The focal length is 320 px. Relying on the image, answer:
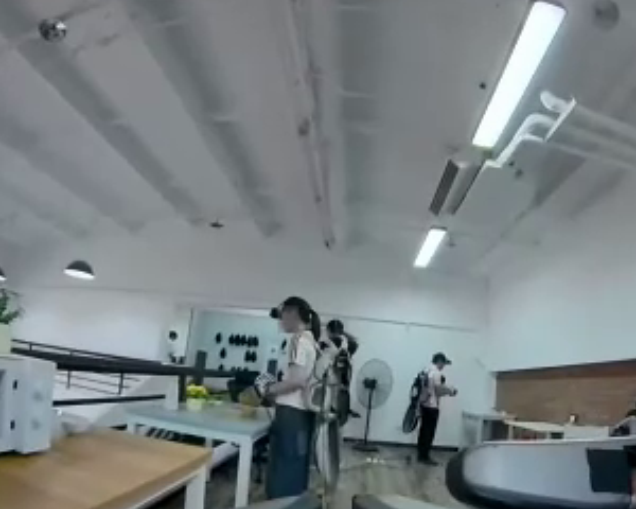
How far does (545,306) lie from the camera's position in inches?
134.97

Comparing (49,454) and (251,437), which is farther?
(251,437)

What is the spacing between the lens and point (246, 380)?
10.598 ft

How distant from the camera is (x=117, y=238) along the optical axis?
18.875 feet

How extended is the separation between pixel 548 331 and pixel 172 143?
5024 millimetres

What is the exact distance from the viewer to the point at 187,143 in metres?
3.763

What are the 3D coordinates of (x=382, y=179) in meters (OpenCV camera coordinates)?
(0.752, -0.907, 3.846)

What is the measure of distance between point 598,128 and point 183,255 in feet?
19.134

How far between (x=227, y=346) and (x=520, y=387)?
15.513 ft

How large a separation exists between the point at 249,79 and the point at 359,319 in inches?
146.34

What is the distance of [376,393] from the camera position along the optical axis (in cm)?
464.1

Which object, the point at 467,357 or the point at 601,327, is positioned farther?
the point at 467,357

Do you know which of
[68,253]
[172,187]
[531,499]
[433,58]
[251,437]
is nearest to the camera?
[531,499]

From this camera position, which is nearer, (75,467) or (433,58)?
(75,467)

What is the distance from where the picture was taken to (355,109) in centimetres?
295.3

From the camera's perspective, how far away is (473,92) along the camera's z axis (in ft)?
8.114

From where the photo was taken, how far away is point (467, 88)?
2.458 metres

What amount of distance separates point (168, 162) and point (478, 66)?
3.615 m

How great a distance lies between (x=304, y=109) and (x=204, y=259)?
11.618 ft

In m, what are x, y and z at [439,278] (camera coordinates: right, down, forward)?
(2.084, 0.361, 5.306)

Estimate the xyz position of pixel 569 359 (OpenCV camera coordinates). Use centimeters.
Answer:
(274.1, 99.4, 278.1)

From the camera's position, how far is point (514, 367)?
382.3cm

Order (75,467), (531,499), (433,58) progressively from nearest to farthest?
(531,499), (75,467), (433,58)
